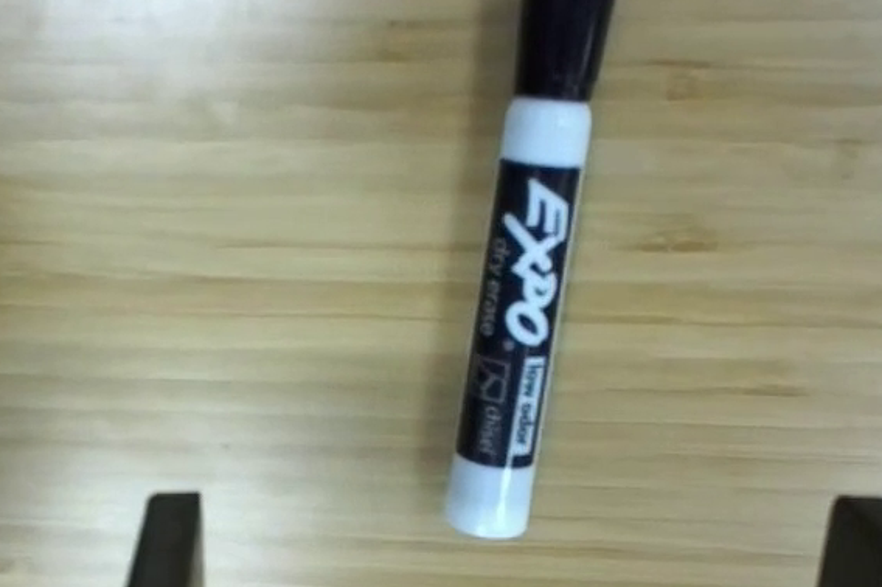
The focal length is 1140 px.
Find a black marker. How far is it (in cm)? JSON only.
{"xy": [525, 297], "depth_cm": 23.4}
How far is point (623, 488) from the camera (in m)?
0.267
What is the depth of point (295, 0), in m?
0.236
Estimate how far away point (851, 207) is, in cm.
24.2
